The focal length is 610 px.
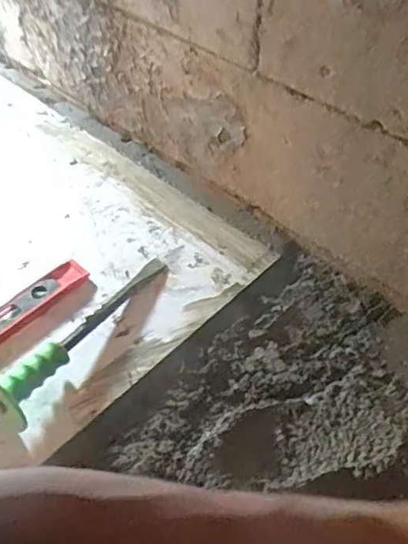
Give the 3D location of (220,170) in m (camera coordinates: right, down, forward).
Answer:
(0.023, -0.142, 0.867)

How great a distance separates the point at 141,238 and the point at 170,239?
0.132ft

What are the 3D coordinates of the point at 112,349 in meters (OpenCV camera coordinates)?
(-0.108, 0.093, 0.726)

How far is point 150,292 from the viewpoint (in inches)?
30.78

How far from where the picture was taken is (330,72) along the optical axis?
0.62m

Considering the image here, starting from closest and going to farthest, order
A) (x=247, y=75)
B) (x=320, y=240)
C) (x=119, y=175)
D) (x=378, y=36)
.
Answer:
(x=378, y=36) → (x=247, y=75) → (x=320, y=240) → (x=119, y=175)

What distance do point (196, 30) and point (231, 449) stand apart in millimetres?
481

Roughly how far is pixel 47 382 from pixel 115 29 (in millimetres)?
491

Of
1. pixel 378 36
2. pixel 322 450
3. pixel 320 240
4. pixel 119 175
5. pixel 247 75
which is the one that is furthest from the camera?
pixel 119 175

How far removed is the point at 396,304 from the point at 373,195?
5.90 inches

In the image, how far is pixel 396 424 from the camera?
25.20 inches

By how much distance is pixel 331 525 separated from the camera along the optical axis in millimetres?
356

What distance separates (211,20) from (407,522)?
0.56 m

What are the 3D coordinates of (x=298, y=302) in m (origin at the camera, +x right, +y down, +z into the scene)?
(0.119, 0.039, 0.778)

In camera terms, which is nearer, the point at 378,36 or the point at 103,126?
the point at 378,36

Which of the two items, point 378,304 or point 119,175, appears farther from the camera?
point 119,175

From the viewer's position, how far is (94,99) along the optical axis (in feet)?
3.30

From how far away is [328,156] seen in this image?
69.8 centimetres

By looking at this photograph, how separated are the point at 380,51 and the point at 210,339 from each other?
1.191 ft

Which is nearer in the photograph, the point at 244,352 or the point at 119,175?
the point at 244,352

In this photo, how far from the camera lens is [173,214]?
2.853 feet

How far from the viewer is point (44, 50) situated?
1.03 metres

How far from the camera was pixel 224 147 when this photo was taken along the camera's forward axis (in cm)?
82.9
